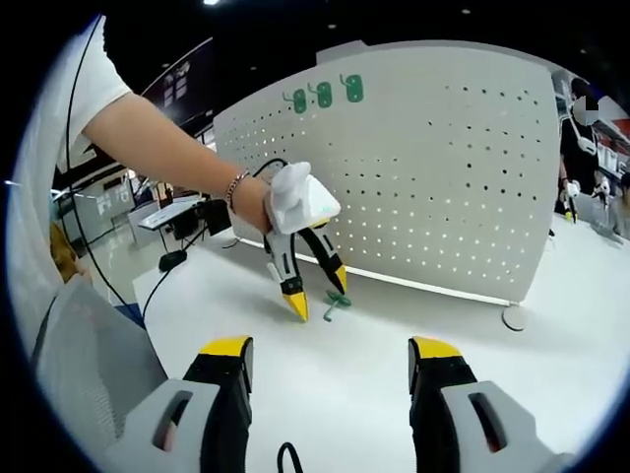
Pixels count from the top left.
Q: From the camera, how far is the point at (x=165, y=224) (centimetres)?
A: 58.0cm or so.
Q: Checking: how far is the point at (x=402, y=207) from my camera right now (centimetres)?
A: It's roughly 28.6cm from the lens.
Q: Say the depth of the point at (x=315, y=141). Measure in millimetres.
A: 315mm or so.
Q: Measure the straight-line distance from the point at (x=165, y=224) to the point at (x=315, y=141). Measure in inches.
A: I get 24.6in.
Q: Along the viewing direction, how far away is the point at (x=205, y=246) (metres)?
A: Maybe 0.583m.
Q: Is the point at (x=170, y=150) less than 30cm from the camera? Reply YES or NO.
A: YES
